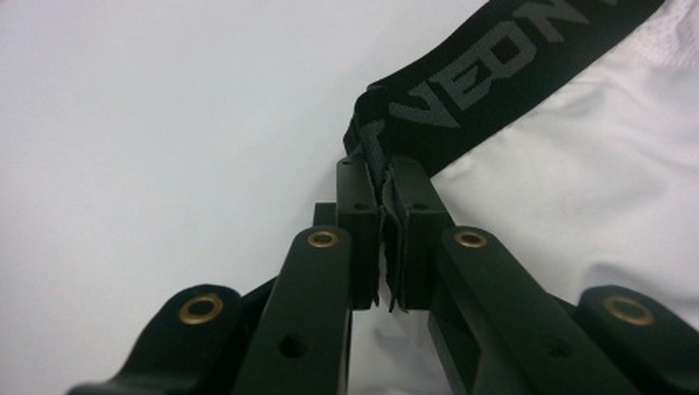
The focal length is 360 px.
1. If you stretched a string from the point at (248,180) straight to the point at (396,357), how long would it be? In cm, please. Number only.
9.5
2. Along the viewing direction, how far away is the point at (577,260)? In cm, please. Number only.
12.5
3. For this image, is the point at (508,104) less than 6.1 centimetres away from the camera? (yes/no)
no
4. How far back from the lens is the point at (234,104)? In cm, please. Number only.
18.0
